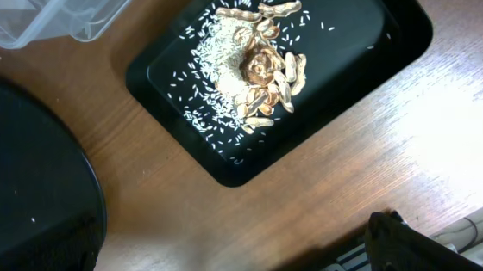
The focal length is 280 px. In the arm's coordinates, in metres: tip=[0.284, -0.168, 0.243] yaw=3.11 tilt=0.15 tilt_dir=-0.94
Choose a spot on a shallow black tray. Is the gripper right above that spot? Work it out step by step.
Shallow black tray: at (363, 3)
Going straight down, the gripper lands at: (251, 89)
Gap right in the picture ~ 0.114 m
Gap up in the picture ~ 0.094 m
Picture right, in the arm's axes = (cos(yaw), sin(yaw)) = (cos(3.11), sin(3.11)) = (-1.000, 0.032)
Picture up, in the arm's axes = (-sin(yaw), cos(yaw)) = (-0.032, -1.000)
Move = gap right * picture right + gap up * picture up = 0.114 * (-1.000, 0.032) + 0.094 * (-0.032, -1.000) = (-0.117, -0.090) m
New position = tip + move = (0.284, -0.168) + (-0.117, -0.090) = (0.167, -0.258) m
Length of the move = sqrt((-0.117)**2 + (-0.090)**2) = 0.148 m
Lined up (within 0.02 m)? 0.148 >= 0.02, so no
